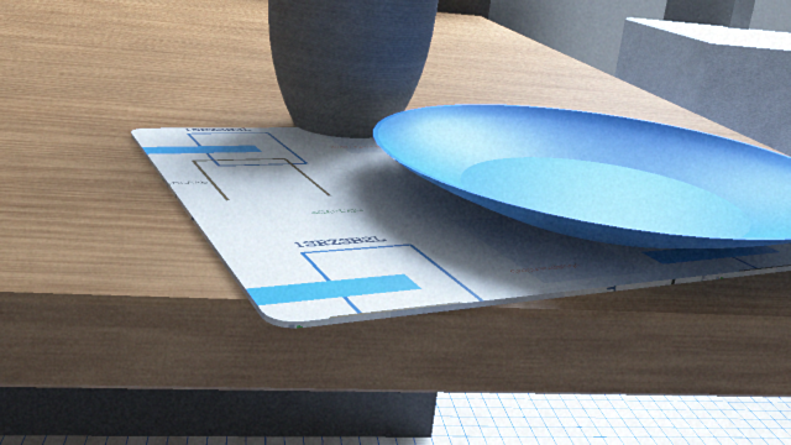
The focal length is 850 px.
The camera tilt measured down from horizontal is 19°.
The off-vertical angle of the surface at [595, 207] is 90°.
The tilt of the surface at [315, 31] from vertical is 5°.
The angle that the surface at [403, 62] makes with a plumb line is 10°.
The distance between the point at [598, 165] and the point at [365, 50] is 12.2 centimetres.
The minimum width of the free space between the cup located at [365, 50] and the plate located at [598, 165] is 1.4 centimetres.
